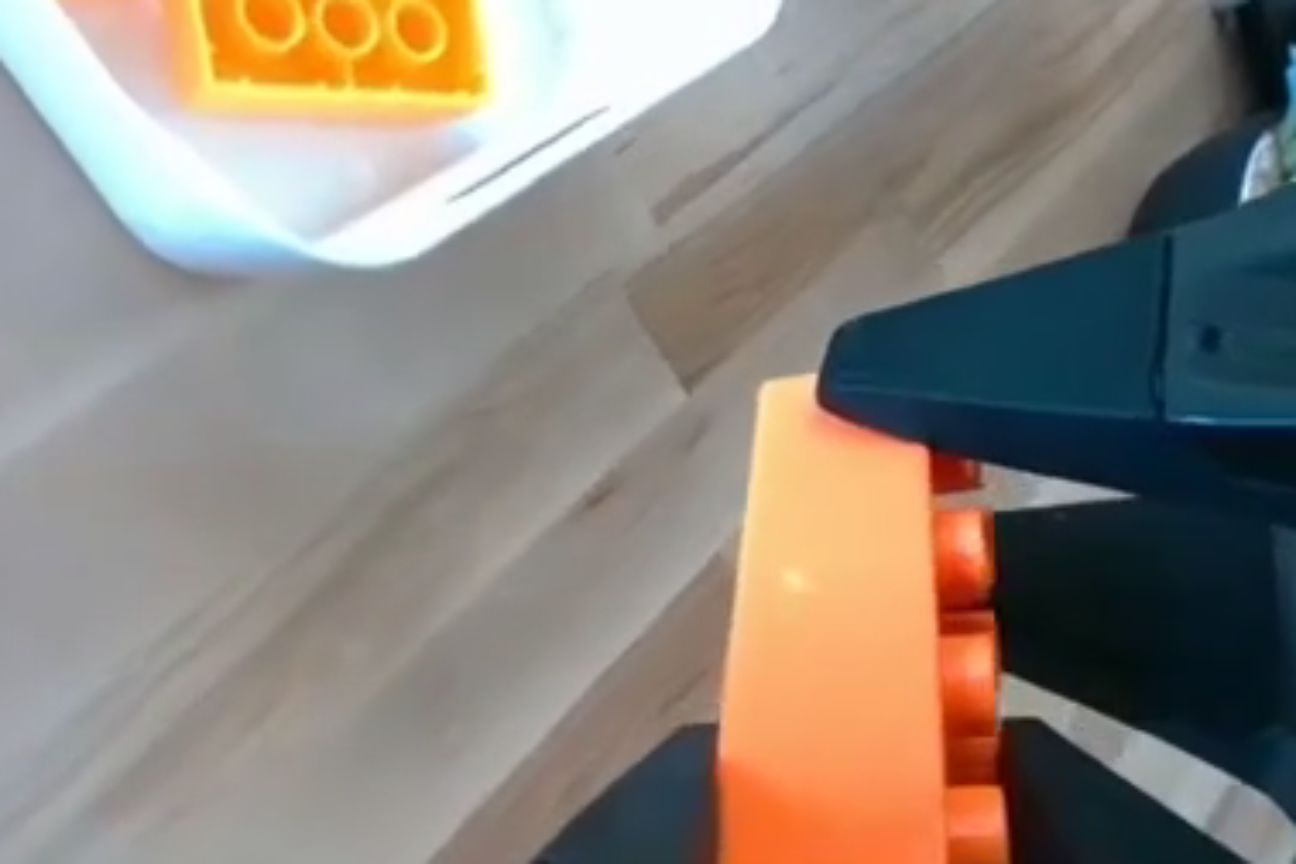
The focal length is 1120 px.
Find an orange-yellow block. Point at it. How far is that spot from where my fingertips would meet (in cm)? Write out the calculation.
Where the fingertips would meet: at (858, 784), depth ≈ 11.0 cm
Orange-yellow block: at (310, 36), depth ≈ 22.8 cm
Ahead = object depth - fingertip depth = 22.8 - 11.0 = 11.8 cm
Right of the fingertips ≈ -10.2 cm
Down from the fingertips ≈ -13.4 cm
Distance = sqrt(ahead^2 + right^2 + down^2) = sqrt(11.8^2 + (-10.2)^2 + (-13.4)^2) = 20.6 cm
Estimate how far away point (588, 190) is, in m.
0.299
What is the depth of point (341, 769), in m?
0.264
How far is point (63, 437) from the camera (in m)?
0.226
